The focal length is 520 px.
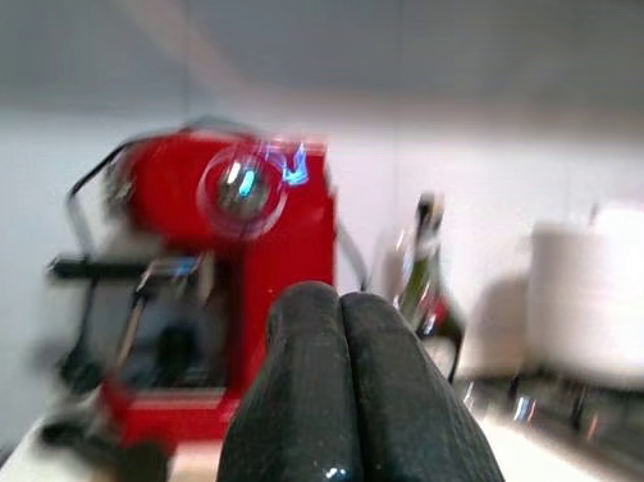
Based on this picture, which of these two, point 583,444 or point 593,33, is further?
point 593,33

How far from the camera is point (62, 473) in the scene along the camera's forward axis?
1.270 feet

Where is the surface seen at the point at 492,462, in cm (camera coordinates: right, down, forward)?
(2.1, 2.7, 6.3)

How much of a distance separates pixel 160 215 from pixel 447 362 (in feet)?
1.274

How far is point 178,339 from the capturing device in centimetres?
58.5

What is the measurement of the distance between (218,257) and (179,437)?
0.174m

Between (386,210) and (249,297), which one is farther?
(386,210)

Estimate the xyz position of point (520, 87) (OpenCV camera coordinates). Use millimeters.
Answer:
(314, -243, 848)

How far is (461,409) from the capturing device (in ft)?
0.217

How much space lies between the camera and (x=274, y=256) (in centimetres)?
47.9

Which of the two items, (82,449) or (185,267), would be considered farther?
(185,267)

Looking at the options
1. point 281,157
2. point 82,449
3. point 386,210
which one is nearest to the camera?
point 82,449

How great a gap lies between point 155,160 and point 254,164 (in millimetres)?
87

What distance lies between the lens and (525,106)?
2.786 ft

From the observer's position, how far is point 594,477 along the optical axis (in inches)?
17.57

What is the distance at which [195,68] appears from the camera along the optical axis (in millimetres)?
665

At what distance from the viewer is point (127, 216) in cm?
48.2

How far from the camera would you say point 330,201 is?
0.496 m

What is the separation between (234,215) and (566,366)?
0.428 m

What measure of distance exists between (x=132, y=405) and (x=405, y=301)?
0.340 m

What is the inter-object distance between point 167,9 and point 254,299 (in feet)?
1.348

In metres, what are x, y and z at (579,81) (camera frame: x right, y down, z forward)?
(0.420, -0.261, 0.878)

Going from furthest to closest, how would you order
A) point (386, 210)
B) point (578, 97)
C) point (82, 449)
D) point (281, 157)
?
point (578, 97) → point (386, 210) → point (281, 157) → point (82, 449)
